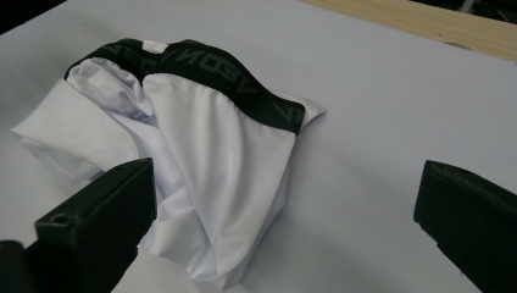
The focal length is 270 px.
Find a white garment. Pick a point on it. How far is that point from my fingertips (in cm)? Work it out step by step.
Where the fingertips would meet: pixel (279, 161), depth ≈ 11.2 cm
White garment: pixel (164, 101), depth ≈ 17.7 cm
Ahead = object depth - fingertip depth = 17.7 - 11.2 = 6.5 cm
Right of the fingertips ≈ -7.2 cm
Down from the fingertips ≈ -3.6 cm
Total distance = √(ahead² + right² + down²) = √(6.5² + (-7.2)² + (-3.6)²) = 10.3 cm
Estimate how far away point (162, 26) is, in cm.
36.2
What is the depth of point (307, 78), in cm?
26.2
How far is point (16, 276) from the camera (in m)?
0.04
